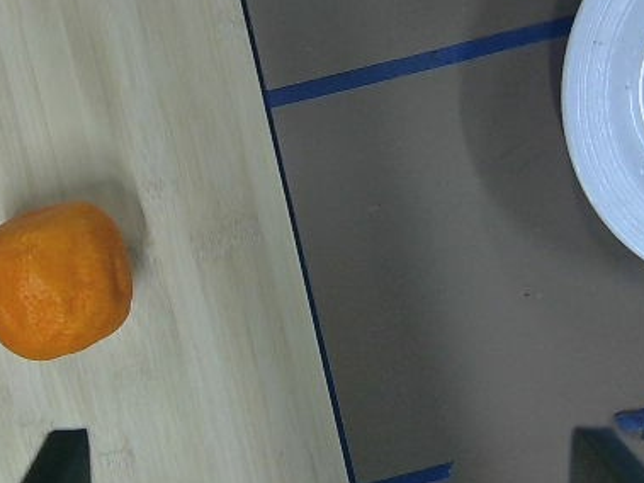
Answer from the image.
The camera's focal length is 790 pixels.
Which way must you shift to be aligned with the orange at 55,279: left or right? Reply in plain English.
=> With respect to the fingers, the orange at 55,279 is located on the left.
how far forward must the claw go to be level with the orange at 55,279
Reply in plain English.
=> The forward offset of the orange at 55,279 from the gripper's fingertips along the gripper's axis is 19.6 centimeters.
